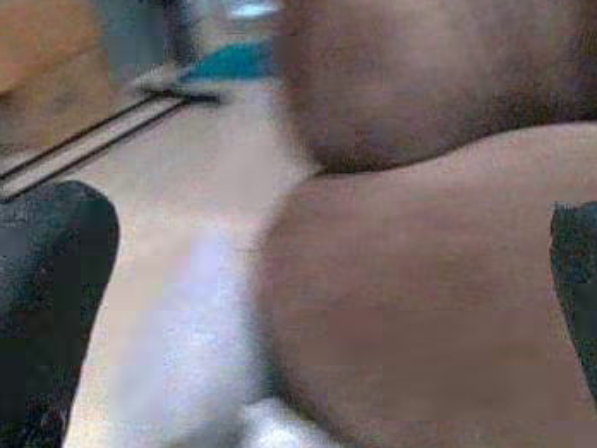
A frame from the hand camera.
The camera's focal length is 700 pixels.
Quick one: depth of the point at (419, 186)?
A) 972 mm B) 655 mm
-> B
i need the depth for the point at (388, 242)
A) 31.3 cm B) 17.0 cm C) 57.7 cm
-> C
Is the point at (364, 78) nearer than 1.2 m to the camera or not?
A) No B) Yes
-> B
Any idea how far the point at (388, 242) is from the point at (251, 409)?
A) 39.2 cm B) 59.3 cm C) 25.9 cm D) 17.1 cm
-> D
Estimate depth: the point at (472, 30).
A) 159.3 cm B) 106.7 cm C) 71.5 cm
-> C
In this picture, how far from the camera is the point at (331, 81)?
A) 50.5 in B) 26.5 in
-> B
